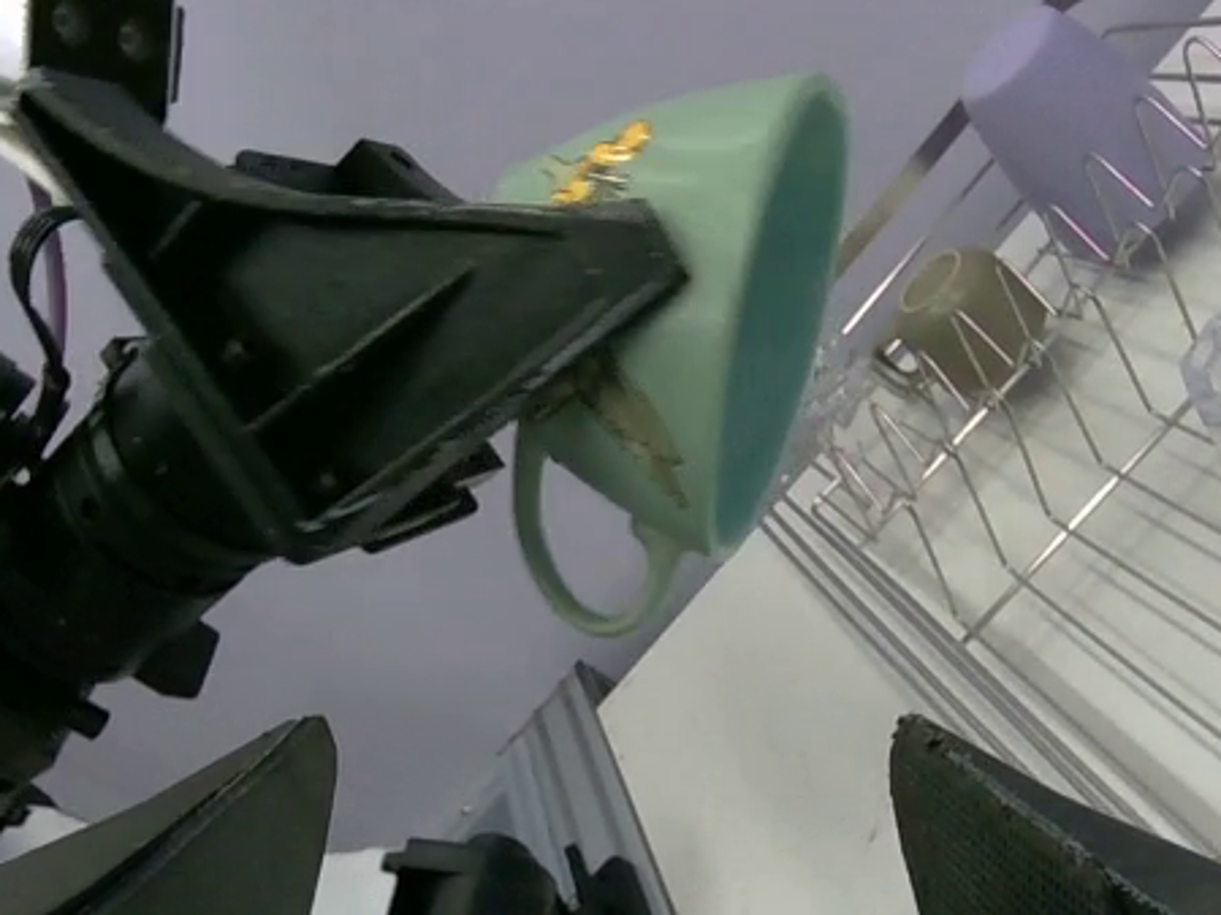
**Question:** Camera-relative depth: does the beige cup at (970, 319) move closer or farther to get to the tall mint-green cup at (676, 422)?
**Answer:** closer

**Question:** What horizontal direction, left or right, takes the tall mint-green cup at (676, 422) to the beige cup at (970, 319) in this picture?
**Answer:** right

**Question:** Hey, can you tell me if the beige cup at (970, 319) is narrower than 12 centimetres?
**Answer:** yes

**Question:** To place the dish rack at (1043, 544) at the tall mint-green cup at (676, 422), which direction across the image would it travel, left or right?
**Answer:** left

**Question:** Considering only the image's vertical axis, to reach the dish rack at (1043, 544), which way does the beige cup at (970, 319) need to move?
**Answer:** down

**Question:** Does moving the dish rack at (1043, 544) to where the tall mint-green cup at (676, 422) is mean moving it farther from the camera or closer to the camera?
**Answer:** closer

